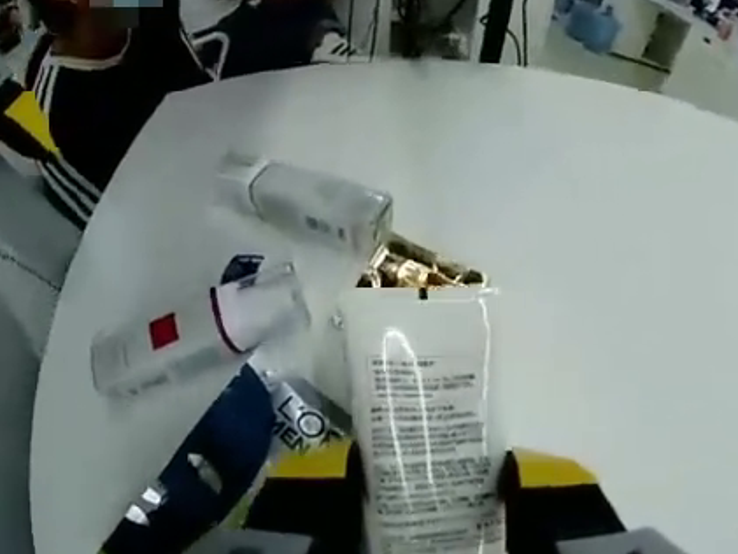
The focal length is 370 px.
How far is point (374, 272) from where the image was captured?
0.652ft

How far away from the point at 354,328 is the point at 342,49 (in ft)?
4.277

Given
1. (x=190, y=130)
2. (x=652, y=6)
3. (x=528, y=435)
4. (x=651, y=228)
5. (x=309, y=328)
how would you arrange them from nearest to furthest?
(x=528, y=435) < (x=309, y=328) < (x=651, y=228) < (x=190, y=130) < (x=652, y=6)

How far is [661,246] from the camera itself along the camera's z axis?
0.670 feet

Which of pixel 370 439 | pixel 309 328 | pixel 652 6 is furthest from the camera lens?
pixel 652 6

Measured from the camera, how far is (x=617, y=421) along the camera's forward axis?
0.143 m

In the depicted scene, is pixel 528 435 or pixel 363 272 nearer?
pixel 528 435

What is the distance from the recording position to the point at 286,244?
0.214m

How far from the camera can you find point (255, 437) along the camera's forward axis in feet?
0.486

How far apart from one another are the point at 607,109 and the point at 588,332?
0.297m

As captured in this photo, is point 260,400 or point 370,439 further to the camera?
point 260,400

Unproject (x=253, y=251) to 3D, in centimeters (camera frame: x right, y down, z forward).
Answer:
(-7.0, -1.5, 21.3)

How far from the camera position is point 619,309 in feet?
0.586

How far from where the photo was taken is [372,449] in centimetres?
10.1

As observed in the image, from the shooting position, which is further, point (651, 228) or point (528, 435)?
point (651, 228)

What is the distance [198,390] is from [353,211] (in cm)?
12.1

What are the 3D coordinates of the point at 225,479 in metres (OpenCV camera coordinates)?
(-0.068, 0.087, 0.137)

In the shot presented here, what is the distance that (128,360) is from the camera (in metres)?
0.146

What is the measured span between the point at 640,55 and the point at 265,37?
3126mm

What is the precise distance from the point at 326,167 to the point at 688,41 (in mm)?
2767

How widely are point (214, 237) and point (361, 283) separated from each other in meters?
0.103

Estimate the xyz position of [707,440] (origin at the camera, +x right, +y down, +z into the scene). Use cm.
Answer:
(18.5, 9.5, 12.5)

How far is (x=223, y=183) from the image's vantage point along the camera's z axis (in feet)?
0.730
